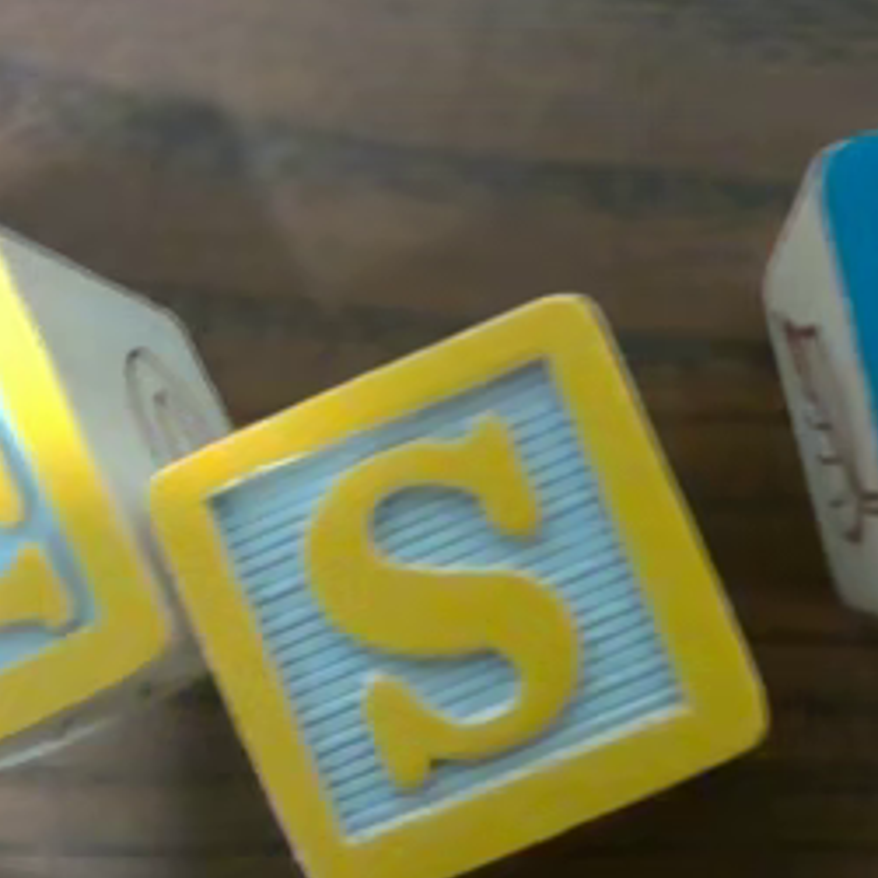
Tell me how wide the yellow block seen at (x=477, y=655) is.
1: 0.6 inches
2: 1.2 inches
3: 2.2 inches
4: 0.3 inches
2
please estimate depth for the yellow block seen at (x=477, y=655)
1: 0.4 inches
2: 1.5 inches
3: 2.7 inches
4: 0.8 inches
3
